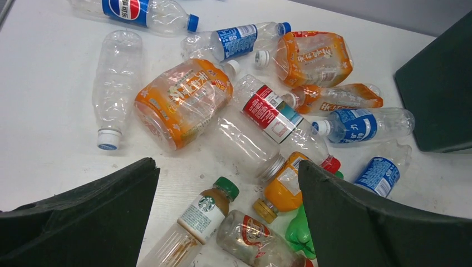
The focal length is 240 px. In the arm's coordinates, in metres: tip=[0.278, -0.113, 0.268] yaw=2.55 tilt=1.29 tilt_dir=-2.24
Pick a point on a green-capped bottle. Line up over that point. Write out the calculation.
Green-capped bottle: at (209, 208)
Where the gripper would land: (194, 204)
Error right in the image ≈ 0.019 m
Error up in the image ≈ -0.007 m
Image right, in the arm's axes = (cos(yaw), sin(yaw)) = (cos(2.55), sin(2.55)) = (-0.830, 0.558)
Image up, in the arm's axes = (-sin(yaw), cos(yaw)) = (-0.558, -0.830)
Move = error right × image right + error up × image up = 0.019 × (-0.830, 0.558) + (-0.007) × (-0.558, -0.830) = (-0.012, 0.016) m
Target = tip + move = (0.278, -0.113) + (-0.012, 0.016) = (0.266, -0.097) m
Length of the move = √((-0.012)² + 0.016²) = 0.02000 m
Lined up already (within 0.02 m)? 0.02000 ≥ 0.02, so no
